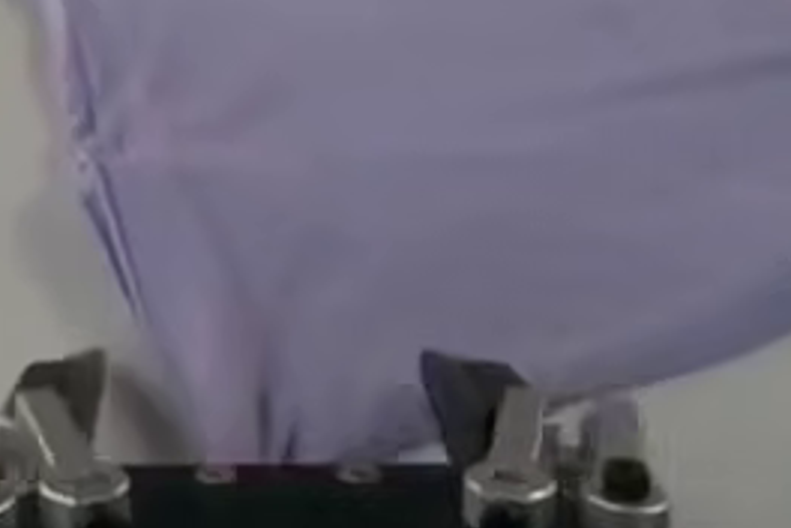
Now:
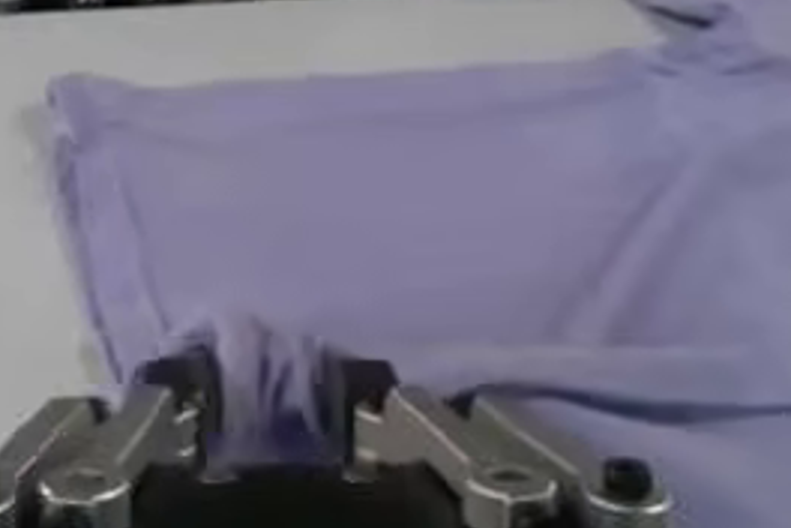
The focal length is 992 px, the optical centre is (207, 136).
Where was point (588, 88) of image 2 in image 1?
out of view
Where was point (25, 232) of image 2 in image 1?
out of view
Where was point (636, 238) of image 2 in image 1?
out of view
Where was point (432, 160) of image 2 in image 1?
out of view
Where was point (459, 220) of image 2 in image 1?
out of view
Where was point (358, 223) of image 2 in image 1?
out of view
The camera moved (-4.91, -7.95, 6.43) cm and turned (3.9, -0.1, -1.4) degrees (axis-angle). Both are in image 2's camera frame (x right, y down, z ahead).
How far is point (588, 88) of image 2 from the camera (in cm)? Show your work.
In image 1: out of view, so can't triangulate
Depth by eye ≈ 47.2 cm
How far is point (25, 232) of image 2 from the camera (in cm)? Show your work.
In image 1: out of view, so can't triangulate
Depth by eye ≈ 35.9 cm
